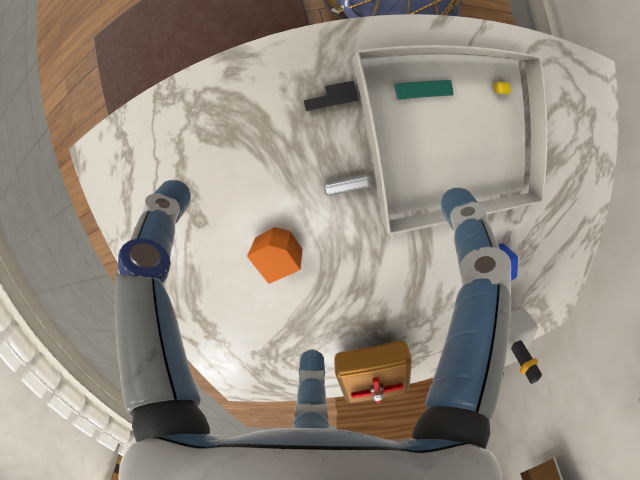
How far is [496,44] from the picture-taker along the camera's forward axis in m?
0.18

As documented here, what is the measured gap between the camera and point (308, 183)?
0.898ft

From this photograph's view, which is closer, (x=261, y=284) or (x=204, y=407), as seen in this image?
(x=261, y=284)

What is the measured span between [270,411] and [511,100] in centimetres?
301.6

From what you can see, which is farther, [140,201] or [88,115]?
[88,115]

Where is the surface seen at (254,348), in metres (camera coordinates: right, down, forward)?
(-0.118, 0.196, 0.414)

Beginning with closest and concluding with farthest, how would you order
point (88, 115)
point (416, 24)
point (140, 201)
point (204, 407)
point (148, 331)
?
point (148, 331) < point (416, 24) < point (140, 201) < point (88, 115) < point (204, 407)

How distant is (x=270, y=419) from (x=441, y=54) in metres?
3.29

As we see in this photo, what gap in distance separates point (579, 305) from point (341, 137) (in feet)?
5.96

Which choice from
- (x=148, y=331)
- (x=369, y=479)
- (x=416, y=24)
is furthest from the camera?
(x=416, y=24)

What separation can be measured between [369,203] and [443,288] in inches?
7.39

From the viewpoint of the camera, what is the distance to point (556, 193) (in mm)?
269

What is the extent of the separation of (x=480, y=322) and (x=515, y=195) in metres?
0.31

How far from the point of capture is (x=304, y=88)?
8.81 inches

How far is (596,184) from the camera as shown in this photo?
0.25 meters

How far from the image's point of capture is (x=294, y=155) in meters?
0.26

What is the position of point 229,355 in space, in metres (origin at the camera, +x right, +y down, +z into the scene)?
(-0.175, 0.223, 0.429)

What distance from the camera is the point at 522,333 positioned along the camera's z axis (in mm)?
294

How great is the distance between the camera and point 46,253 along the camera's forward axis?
1333 mm

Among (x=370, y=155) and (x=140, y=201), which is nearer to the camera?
(x=370, y=155)

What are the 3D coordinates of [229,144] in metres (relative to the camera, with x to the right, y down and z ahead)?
(-0.099, -0.105, 0.250)

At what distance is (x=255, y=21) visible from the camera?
0.73m

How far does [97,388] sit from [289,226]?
4392 mm
